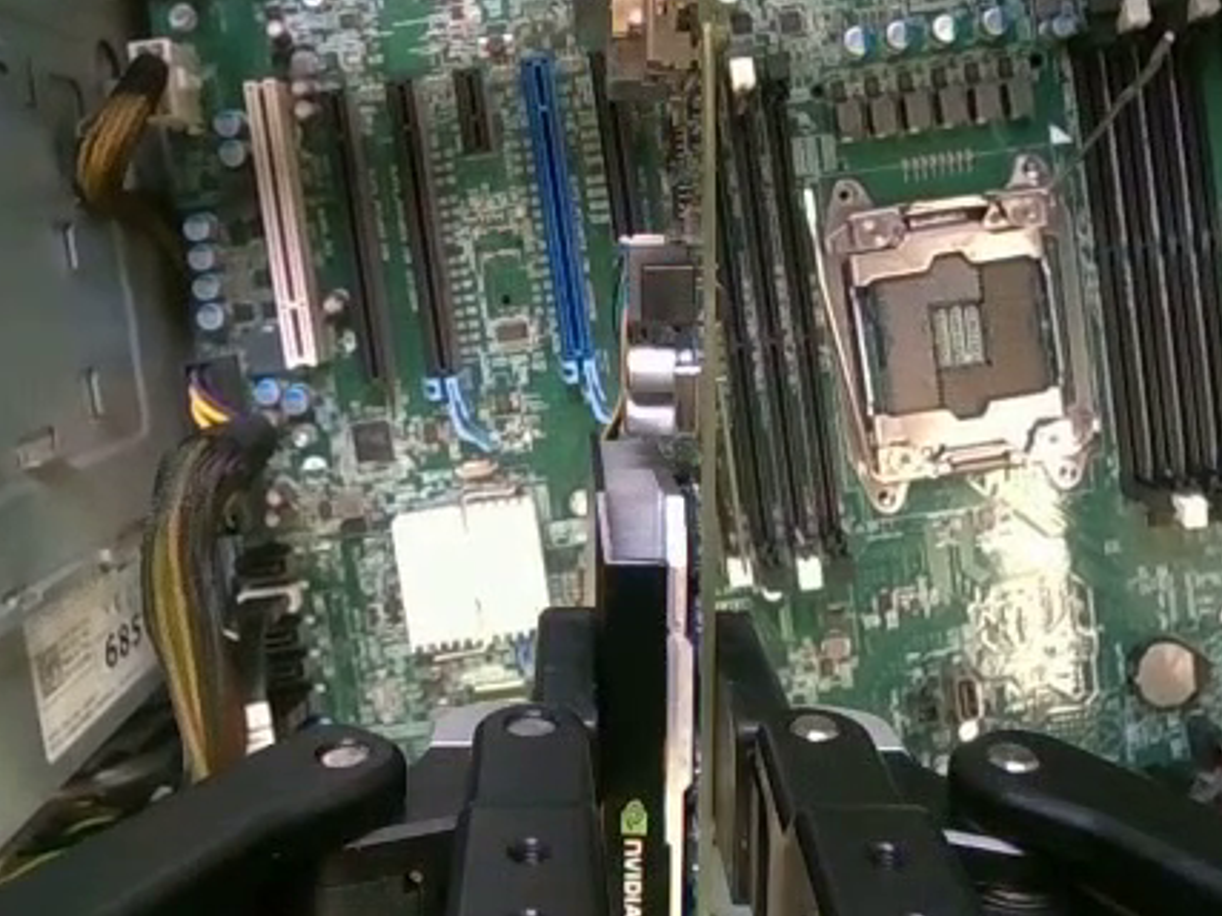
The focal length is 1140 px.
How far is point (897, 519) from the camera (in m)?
0.347
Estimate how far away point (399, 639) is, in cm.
35.2
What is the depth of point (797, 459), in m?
0.345
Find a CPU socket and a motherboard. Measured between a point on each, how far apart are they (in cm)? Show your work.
CPU socket: pixel (951, 299), depth ≈ 34.1 cm
Motherboard: pixel (1040, 579), depth ≈ 34.6 cm
Difference across the image ≈ 9.1 cm
Depth difference = 34.6 - 34.1 = 0.5 cm
Total distance = √(difference across the image² + depth difference²) = √(9.1² + 0.5²) = 9.1 cm
